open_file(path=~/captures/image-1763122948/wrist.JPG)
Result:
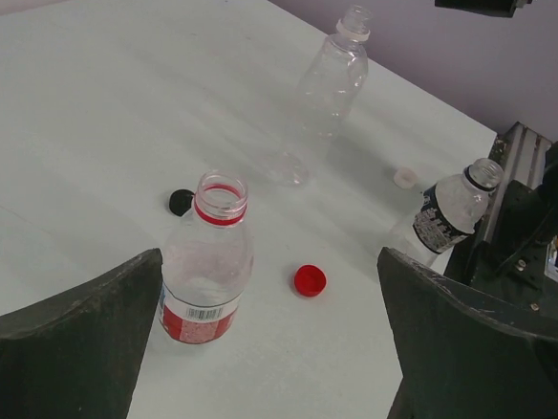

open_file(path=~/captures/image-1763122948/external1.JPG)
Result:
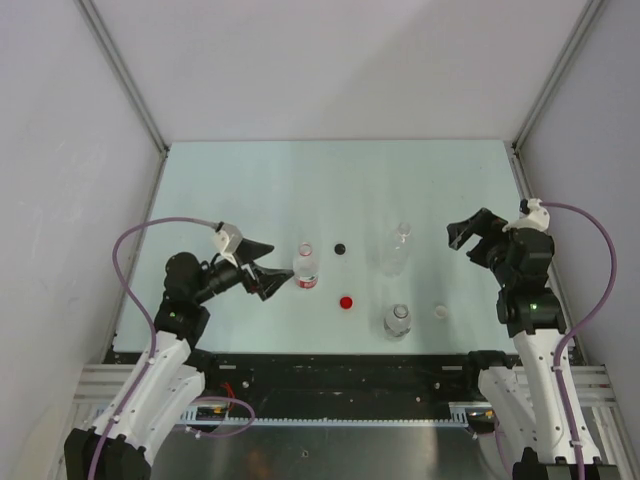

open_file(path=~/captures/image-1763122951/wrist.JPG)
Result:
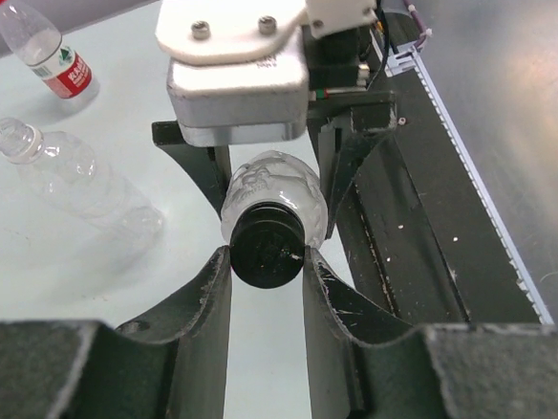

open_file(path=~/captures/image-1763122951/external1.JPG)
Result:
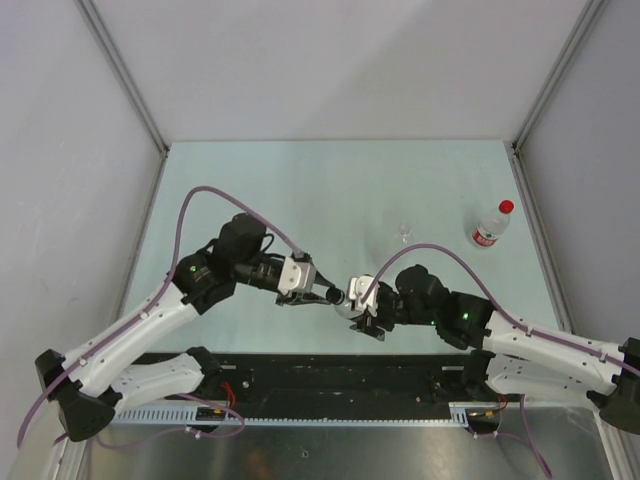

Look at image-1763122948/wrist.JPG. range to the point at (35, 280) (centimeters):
31.8
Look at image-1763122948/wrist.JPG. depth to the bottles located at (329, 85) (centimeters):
36.7
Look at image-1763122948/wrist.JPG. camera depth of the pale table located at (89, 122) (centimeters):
44.8
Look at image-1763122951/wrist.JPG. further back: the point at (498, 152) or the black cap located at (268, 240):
point at (498, 152)
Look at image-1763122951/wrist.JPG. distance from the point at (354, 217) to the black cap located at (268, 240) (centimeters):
28.4
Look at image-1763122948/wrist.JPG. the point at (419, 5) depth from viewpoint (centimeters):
72.3
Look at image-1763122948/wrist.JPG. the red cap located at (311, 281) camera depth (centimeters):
38.8
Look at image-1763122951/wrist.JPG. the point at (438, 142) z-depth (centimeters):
42.4
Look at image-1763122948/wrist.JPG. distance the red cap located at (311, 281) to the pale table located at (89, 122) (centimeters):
32.5
